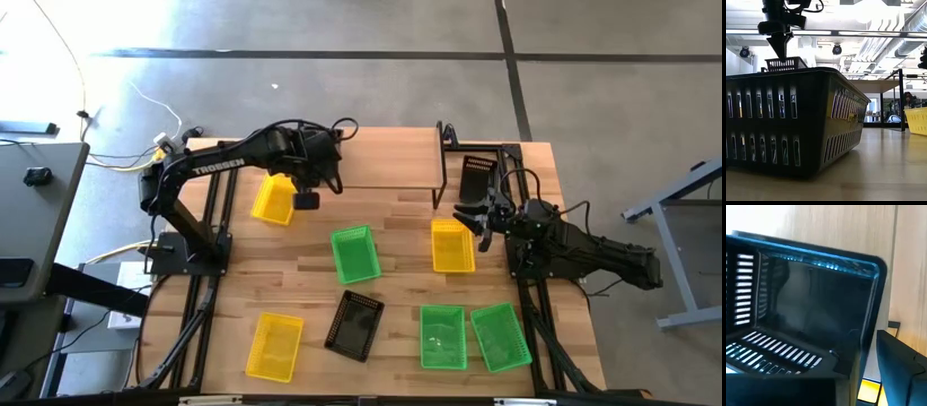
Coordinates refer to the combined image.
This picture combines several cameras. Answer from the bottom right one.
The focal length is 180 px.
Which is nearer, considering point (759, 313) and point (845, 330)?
point (845, 330)

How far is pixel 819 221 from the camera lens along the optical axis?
16.4cm

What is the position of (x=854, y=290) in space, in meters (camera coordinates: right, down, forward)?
(0.024, -0.013, 0.152)

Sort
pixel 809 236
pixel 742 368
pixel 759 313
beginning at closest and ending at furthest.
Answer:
pixel 742 368 < pixel 809 236 < pixel 759 313

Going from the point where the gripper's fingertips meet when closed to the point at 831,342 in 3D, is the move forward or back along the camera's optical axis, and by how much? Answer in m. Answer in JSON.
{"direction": "forward", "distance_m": 0.065}

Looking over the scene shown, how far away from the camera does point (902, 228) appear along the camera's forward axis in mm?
257

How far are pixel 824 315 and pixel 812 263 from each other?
48 mm

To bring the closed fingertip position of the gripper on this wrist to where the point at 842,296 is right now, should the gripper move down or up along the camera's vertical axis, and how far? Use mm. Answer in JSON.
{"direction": "up", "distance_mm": 28}

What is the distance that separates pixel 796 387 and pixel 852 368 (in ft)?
0.10

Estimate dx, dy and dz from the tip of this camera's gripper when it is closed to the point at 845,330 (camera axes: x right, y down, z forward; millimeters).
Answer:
(-10, 3, 58)

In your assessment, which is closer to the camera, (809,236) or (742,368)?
(742,368)

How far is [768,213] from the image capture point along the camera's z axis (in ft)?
0.60

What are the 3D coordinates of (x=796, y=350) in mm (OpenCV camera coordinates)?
(-27, 42, 174)

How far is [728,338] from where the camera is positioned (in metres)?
0.18

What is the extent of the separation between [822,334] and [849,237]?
0.297 feet

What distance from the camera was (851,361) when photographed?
6.6cm

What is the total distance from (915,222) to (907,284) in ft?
0.29

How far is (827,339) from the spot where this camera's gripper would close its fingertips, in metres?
0.07

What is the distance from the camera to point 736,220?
20.1 cm

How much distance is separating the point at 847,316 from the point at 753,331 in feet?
0.33

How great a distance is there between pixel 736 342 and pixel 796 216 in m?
0.13

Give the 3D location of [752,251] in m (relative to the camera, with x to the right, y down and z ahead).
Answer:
(-0.068, -0.050, 0.179)

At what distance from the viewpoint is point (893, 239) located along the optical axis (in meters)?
0.14

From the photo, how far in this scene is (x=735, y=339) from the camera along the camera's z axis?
7.08 inches

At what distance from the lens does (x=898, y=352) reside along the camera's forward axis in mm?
70

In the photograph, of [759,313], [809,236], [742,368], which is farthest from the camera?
[759,313]

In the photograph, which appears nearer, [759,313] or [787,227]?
[787,227]
